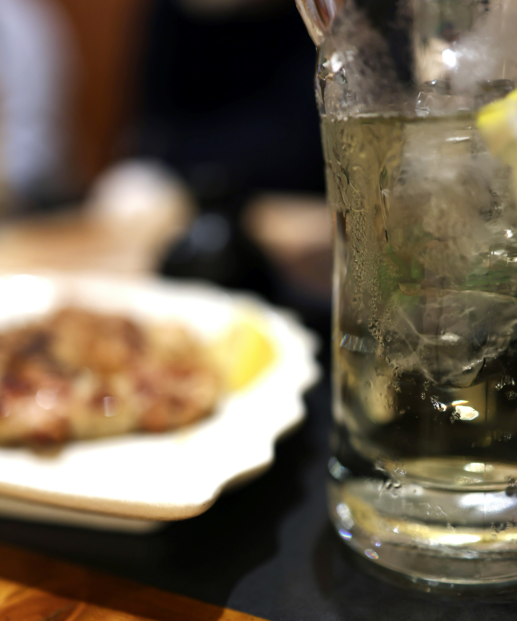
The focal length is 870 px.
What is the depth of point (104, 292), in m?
0.537
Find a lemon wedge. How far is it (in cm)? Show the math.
Position in the image: (243, 351)
Edge pixels: (226, 389), (259, 317)
Apparent size = sqrt((259 - 226)^2 + (389 - 317)^2) = 79 px
Actual size ≈ 4.0 cm
Distance = focal length * actual size / apparent size = 870 * 4.0 / 79 = 44.1 cm
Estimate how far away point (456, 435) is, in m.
0.304
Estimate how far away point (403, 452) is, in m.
0.309
